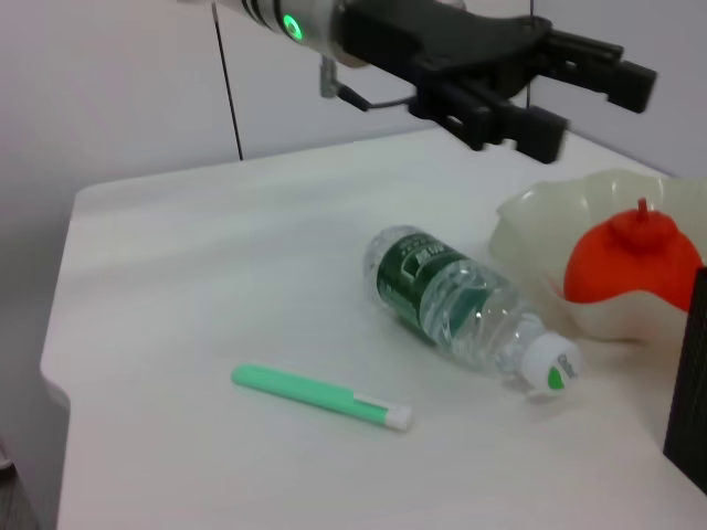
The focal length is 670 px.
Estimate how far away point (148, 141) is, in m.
0.81
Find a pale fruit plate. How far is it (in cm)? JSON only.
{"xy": [537, 229], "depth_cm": 51.4}
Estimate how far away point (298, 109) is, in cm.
84.8
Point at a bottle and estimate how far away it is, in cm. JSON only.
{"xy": [457, 298], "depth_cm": 41.0}
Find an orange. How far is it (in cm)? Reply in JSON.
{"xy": [631, 269], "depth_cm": 43.1}
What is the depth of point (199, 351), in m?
0.47
